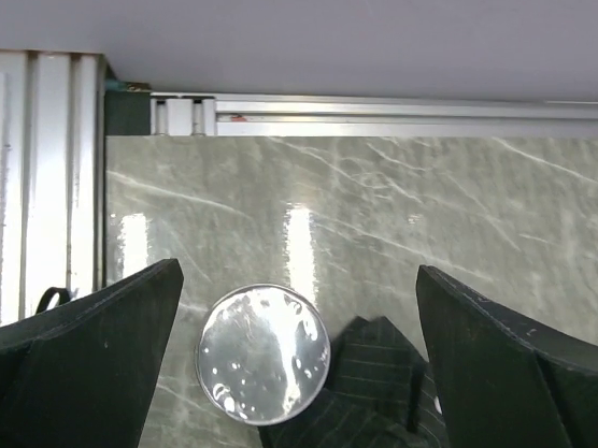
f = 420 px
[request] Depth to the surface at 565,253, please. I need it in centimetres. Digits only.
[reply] 37.8
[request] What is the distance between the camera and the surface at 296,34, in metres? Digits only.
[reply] 0.296
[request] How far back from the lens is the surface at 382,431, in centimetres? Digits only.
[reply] 24.5
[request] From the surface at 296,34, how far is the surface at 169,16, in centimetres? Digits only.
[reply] 8.5
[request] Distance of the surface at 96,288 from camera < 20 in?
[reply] Yes
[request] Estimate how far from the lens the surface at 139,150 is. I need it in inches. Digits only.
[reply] 12.9
